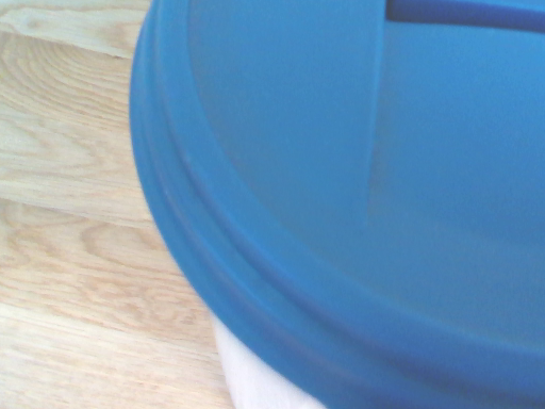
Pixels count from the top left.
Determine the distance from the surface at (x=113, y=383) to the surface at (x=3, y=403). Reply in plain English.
Approximately 1.8 inches.

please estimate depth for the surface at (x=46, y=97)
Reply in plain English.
The surface at (x=46, y=97) sits about 13.7 inches away.

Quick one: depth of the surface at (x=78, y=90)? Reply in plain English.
That's 13.9 inches.

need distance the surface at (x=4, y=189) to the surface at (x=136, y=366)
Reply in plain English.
They're about 4.5 inches apart.

